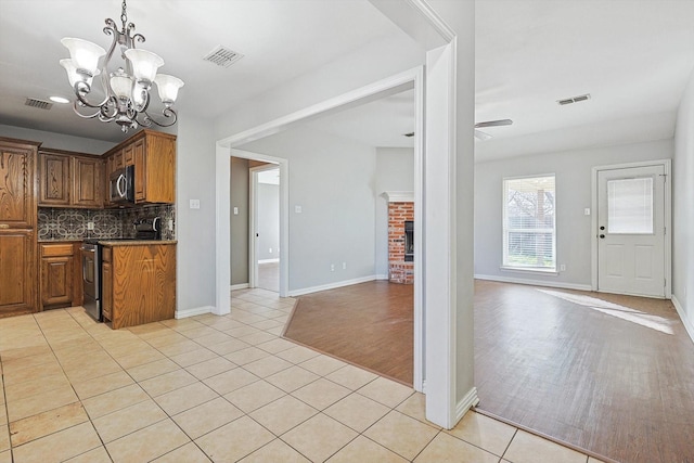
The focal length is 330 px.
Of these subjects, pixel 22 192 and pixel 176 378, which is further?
pixel 22 192

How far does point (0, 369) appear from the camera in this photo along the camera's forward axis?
8.63ft

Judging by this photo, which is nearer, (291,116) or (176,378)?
(176,378)

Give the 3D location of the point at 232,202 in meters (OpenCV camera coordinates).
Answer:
(-2.06, -0.53, 5.95)

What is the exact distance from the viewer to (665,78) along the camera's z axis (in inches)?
137

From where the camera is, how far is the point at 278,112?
11.0 ft

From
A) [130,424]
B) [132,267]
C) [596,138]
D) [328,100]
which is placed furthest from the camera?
[596,138]

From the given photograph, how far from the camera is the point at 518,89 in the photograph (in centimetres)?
377

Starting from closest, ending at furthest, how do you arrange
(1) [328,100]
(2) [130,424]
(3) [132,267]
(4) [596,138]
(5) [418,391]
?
(2) [130,424], (5) [418,391], (1) [328,100], (3) [132,267], (4) [596,138]

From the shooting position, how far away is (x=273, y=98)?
341 cm

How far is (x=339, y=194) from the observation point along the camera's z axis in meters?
6.03

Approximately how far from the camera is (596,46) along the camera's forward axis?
2.86 meters

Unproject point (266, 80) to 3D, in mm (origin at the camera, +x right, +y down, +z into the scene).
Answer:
(-782, -1459, 3205)

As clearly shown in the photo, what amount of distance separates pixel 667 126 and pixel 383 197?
444 cm

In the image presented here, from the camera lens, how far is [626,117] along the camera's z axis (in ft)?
15.3

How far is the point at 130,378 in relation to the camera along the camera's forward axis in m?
2.45

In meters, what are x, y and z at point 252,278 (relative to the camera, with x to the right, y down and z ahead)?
(-1.73, 0.85, 6.04)

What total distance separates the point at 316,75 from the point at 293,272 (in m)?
3.15

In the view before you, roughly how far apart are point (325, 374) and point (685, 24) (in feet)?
12.6

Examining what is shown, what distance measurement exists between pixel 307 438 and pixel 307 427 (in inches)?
3.7

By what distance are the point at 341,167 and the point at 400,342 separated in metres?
3.67

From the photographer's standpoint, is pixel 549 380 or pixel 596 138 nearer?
pixel 549 380

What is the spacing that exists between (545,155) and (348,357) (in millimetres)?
5568
